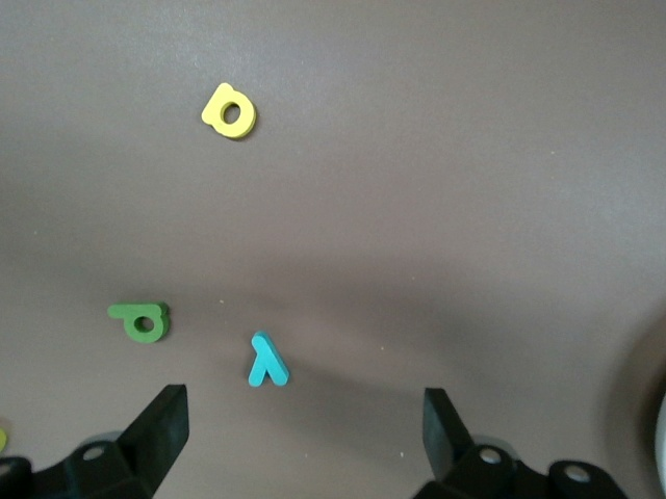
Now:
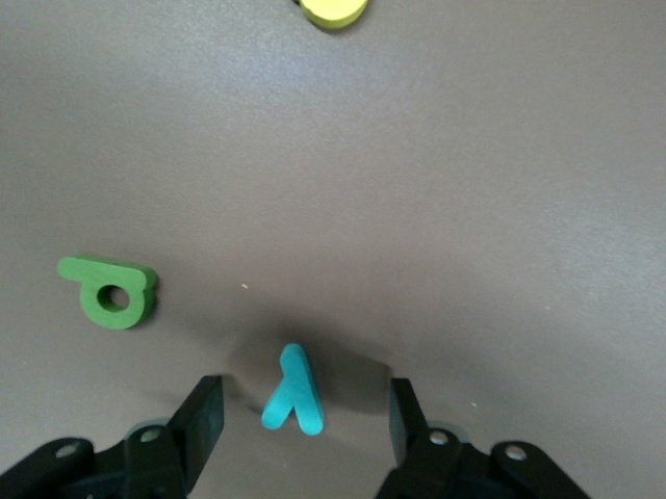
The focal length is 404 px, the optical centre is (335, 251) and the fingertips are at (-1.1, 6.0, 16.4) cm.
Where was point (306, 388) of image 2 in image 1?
[272, 357]
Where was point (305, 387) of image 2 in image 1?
[271, 357]
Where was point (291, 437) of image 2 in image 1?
[270, 389]
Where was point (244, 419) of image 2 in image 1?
[239, 384]
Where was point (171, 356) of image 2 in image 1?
[187, 353]
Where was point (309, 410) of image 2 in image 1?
[276, 370]
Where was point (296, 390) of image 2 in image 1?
[266, 360]
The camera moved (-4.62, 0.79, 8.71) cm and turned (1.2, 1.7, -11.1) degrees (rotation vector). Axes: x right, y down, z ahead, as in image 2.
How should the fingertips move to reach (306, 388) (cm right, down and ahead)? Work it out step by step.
Same point in image 1: (272, 357)
Lens distortion: small
Without the rotation = (272, 357) rotated by (-1.2, -1.7, 11.1) degrees = (239, 351)
Shift in x = 239 - 306 = -67 px
Pixels from centre = 239 - 335 = -96 px
Depth = (focal length × move right - pixels from centre × move ahead) / shift = (404 × (-4.62) - (-96) × 8.71) / (-67) = (-1866.48 - (-836.16)) / (-67) = -1030.32 / (-67) = 15.4 cm
Right of the camera = (x - centre x) × depth / focal length = (306 - 335) × 15.4 / 404 = -1.1 cm
Down from the camera = (y - centre y) × depth / focal length = (388 - 251) × 15.4 / 404 = 5.2 cm
From the fingertips = (right, down, depth) - fingertips = (-1.1, 5.2, 15.4) - (-1.1, 6.0, 16.4) = (0.0, -0.8, -1.0) cm
Between the fingers? yes
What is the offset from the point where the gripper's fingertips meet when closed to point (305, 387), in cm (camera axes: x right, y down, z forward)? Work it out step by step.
Same point in image 1: (271, 357)
Lens distortion: small
Without the rotation = (271, 357) rotated by (-1.2, -1.7, 11.1) degrees = (238, 351)
Shift in x = 238 - 305 = -67 px
Pixels from centre = 238 - 335 = -97 px
Depth = (focal length × move right - pixels from centre × move ahead) / shift = (404 × (-4.62) - (-97) × 8.71) / (-67) = (-1866.48 - (-844.87)) / (-67) = -1021.61 / (-67) = 15.2 cm
Right of the camera = (x - centre x) × depth / focal length = (305 - 335) × 15.2 / 404 = -1.1 cm
Down from the camera = (y - centre y) × depth / focal length = (387 - 251) × 15.2 / 404 = 5.1 cm
From the fingertips = (right, down, depth) - fingertips = (-1.1, 5.1, 15.2) - (-1.1, 6.0, 16.4) = (0.0, -0.9, -1.2) cm
Between the fingers? yes
